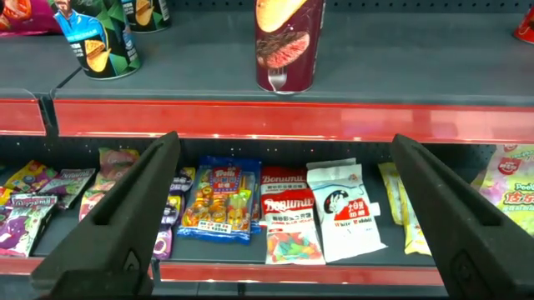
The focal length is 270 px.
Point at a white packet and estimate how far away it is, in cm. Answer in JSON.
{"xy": [349, 229], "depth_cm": 60.2}
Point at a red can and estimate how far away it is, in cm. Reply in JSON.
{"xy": [288, 17], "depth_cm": 23.3}
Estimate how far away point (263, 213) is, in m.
0.633
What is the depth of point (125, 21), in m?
0.305
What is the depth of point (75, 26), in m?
0.278
